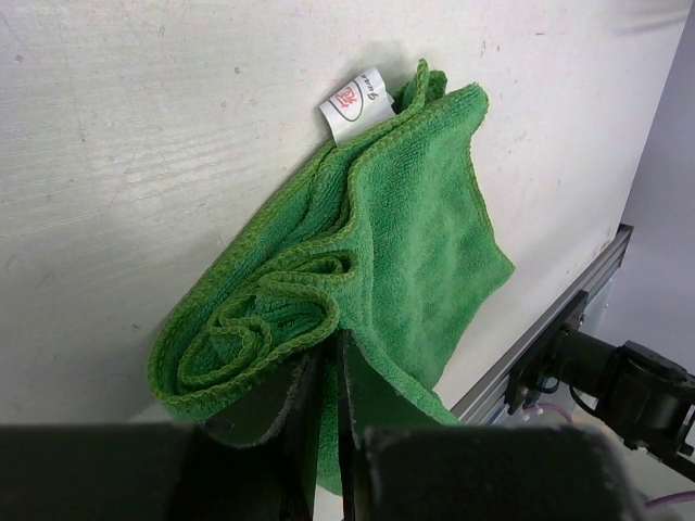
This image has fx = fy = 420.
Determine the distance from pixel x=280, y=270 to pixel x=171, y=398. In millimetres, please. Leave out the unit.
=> 50
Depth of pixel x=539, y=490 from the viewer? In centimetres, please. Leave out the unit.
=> 3.1
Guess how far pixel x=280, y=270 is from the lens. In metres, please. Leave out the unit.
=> 0.139
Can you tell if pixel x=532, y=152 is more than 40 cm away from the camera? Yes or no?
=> no
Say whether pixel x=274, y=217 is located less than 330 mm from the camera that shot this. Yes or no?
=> yes
